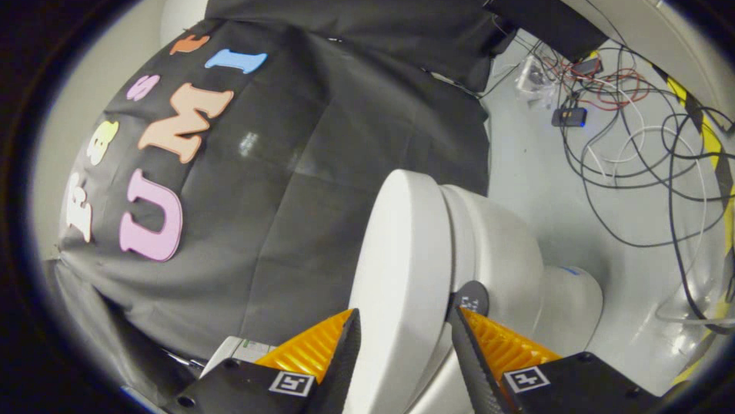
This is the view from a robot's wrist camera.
The range from the camera to pixel (247, 92) is 760 mm.
The straight-line distance between pixel (435, 279) and pixel (242, 260) is 654 mm.
Pixel (242, 260) is at a depth of 651 mm.
In this image, the depth of pixel (353, 128) is roughly 830 mm.
Between pixel (596, 99) and pixel (435, 279), the greater distance from the camera belongs to pixel (596, 99).
The distance separating pixel (353, 128) and pixel (429, 40) is roughly 613 mm.
The z-distance from the camera to pixel (429, 40) is 858 mm.
Along the camera's viewing axis, pixel (272, 226) is 692 mm out.
